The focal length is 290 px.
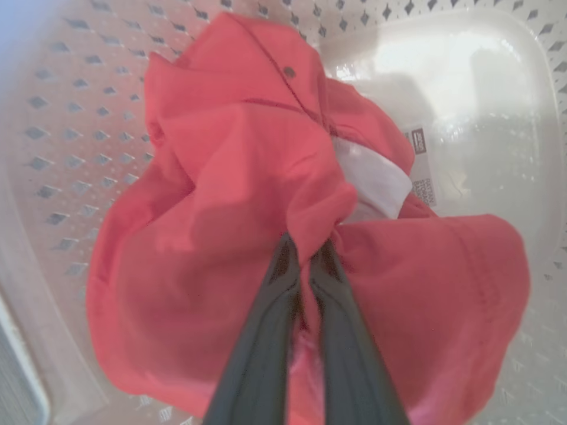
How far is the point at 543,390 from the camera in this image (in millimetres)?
132

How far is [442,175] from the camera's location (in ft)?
0.637

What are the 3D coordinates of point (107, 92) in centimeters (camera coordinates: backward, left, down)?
(-14.6, 8.4, -5.8)

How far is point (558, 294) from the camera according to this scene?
147 mm

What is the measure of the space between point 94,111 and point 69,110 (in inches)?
0.42

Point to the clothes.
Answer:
(222, 224)

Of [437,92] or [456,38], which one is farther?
[437,92]

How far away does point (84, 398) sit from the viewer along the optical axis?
0.514 feet

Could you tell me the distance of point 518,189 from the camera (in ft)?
0.547

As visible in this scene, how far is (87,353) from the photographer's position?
0.531 feet

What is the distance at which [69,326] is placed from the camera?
0.157 metres

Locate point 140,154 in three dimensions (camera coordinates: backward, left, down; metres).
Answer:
(-0.182, 0.085, -0.035)

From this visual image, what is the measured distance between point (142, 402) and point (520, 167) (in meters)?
0.261

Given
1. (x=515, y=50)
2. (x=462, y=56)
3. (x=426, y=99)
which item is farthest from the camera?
(x=426, y=99)

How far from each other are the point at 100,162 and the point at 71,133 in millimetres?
22

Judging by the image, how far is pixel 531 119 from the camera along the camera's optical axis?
14.4 cm

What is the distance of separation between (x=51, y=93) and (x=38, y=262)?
8.0cm
